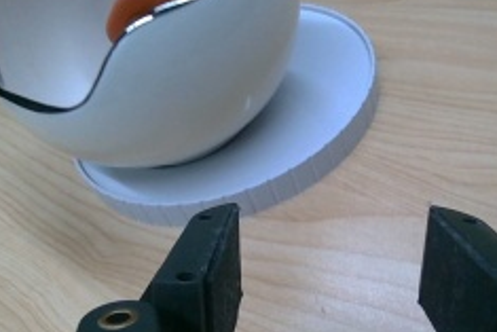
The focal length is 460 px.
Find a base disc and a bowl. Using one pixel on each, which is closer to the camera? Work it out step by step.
Base disc: at (320, 108), depth ≈ 21.7 cm
Bowl: at (166, 77), depth ≈ 15.1 cm
Compare the depths: 15.1 < 21.7
Answer: bowl
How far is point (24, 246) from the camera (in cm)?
22.5
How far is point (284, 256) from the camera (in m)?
0.187
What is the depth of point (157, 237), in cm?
20.9
